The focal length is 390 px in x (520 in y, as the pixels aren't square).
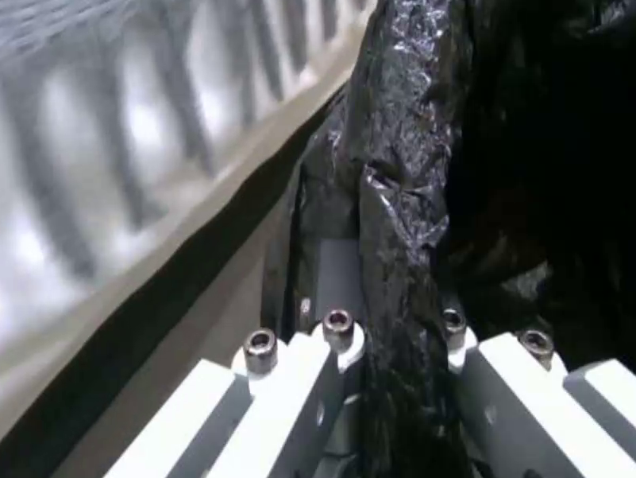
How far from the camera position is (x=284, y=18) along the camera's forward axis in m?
0.329

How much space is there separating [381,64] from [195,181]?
0.648 feet

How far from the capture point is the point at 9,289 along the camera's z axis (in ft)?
0.638

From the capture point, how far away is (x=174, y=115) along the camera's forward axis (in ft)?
0.845

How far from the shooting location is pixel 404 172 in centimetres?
10.4

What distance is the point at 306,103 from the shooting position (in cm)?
38.6

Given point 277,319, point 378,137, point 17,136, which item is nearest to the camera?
point 378,137

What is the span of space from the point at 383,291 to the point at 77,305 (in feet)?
0.644

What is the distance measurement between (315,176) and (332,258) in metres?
0.026

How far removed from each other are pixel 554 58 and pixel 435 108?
0.094 meters

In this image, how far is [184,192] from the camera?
0.274 metres

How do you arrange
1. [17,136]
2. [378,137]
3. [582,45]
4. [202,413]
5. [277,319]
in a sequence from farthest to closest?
1. [17,136]
2. [582,45]
3. [277,319]
4. [378,137]
5. [202,413]

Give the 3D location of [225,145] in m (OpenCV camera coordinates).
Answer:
(-0.069, -0.054, 0.297)

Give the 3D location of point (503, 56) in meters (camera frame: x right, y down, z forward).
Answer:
(0.078, -0.057, 0.157)

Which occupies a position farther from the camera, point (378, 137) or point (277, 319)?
point (277, 319)

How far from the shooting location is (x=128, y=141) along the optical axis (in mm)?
234

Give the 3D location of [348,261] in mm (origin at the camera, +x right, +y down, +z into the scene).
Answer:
(9, 5, 114)

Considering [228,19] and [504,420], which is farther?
[228,19]

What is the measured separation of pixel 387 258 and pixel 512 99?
117mm

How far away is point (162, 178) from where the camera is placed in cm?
25.6

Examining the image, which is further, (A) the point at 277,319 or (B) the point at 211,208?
(B) the point at 211,208

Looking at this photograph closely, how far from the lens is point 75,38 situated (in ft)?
0.683
